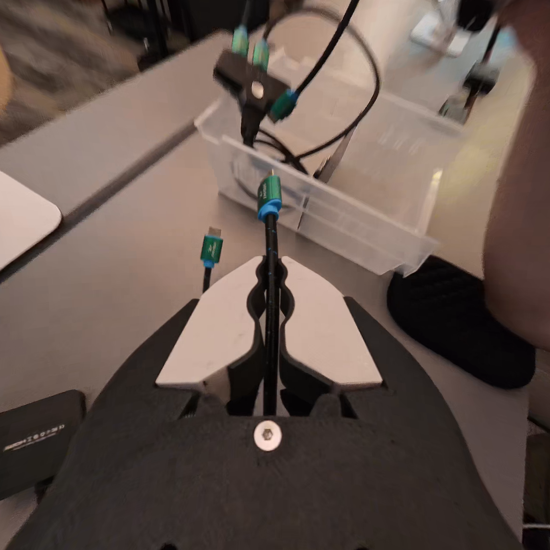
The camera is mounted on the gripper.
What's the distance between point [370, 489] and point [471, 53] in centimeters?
117.9 centimetres

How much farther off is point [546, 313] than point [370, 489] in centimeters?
19.6 centimetres

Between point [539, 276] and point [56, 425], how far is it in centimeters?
45.9 centimetres

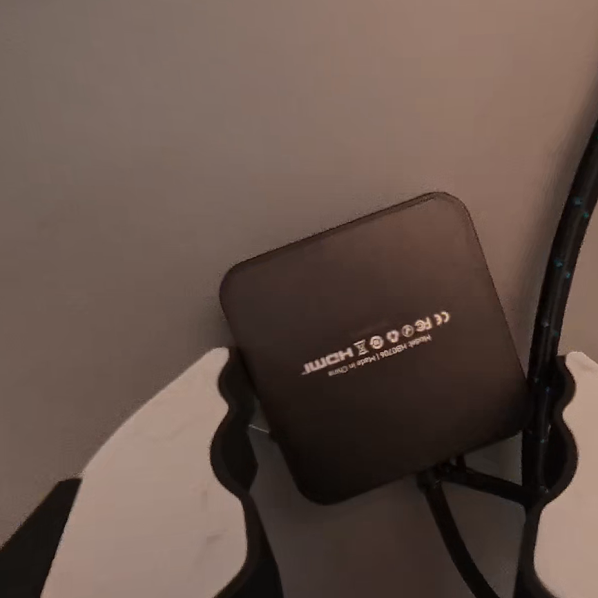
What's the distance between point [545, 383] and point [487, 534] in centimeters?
5.7 centimetres

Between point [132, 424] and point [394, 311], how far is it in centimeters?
5.9 centimetres

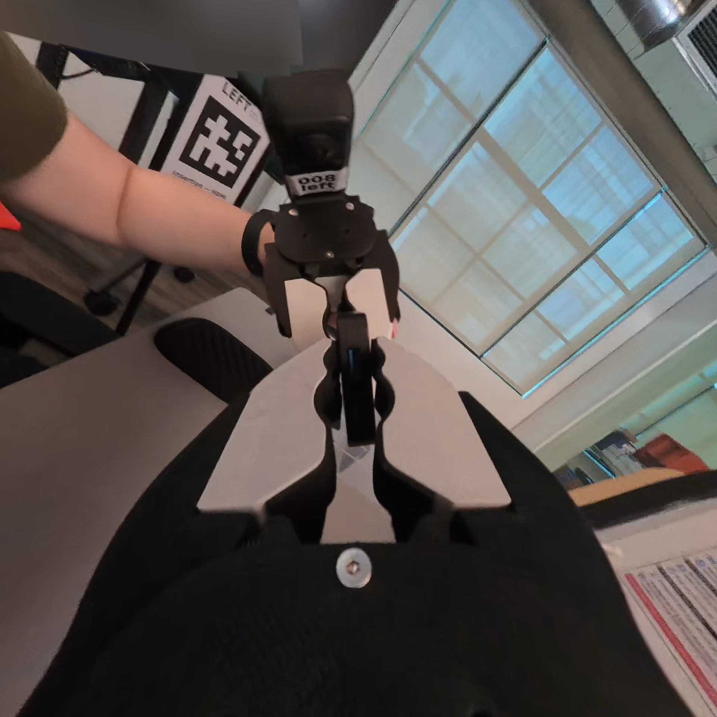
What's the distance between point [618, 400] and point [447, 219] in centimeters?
242.3 centimetres

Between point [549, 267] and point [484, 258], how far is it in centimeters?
61.8 centimetres

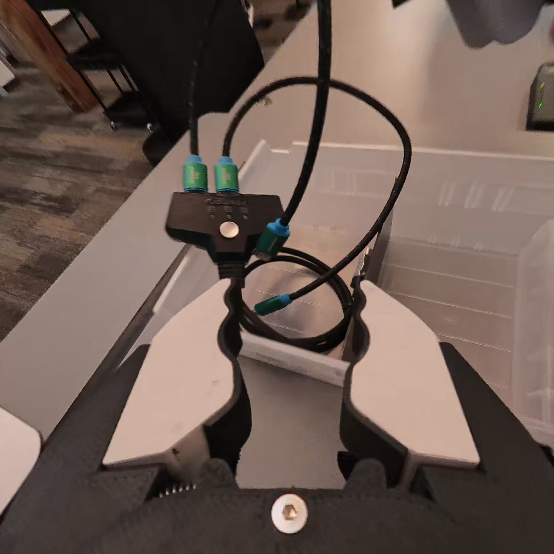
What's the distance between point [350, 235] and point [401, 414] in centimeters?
31.4 centimetres

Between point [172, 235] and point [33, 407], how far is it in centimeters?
26.0 centimetres

